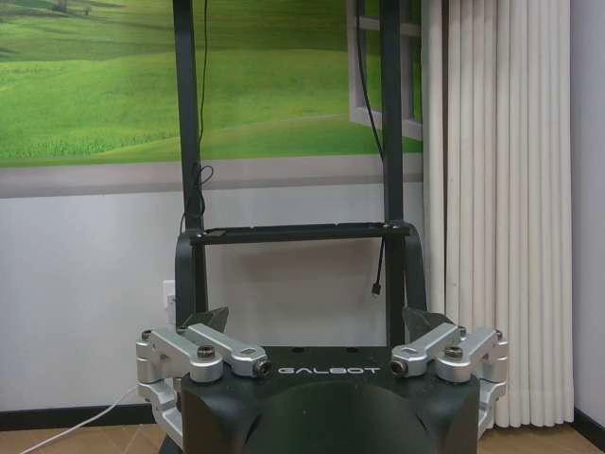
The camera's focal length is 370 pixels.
the spot at (x=383, y=67) camera range (cm): 95.1
the spot at (x=144, y=143) depth estimate (cm): 104.1
the spot at (x=28, y=152) camera range (cm): 103.0
the spot at (x=15, y=177) depth estimate (cm): 103.4
the spot at (x=484, y=235) z-depth (cm): 95.5
depth reading for the spot at (x=266, y=302) (cm): 109.5
